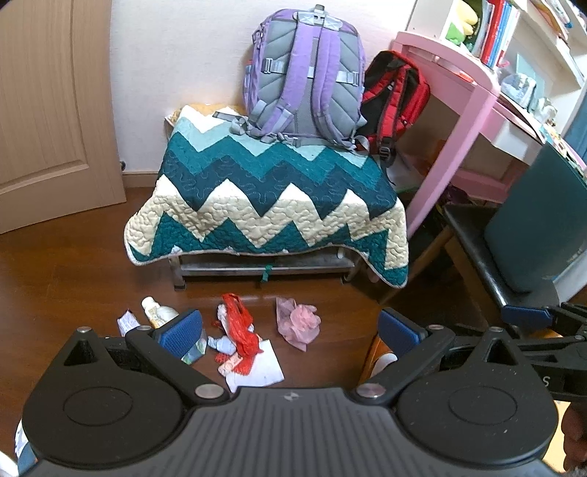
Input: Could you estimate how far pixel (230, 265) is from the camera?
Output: 74.1 cm
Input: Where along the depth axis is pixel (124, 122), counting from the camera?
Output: 77.1 cm
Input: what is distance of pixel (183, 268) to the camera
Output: 70.1 cm
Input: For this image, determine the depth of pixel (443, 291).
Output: 99.1 cm
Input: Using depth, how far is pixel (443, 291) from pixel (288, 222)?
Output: 77.8 cm
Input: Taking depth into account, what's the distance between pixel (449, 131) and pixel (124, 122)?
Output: 126.5 cm
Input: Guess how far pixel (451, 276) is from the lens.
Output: 99.4 cm
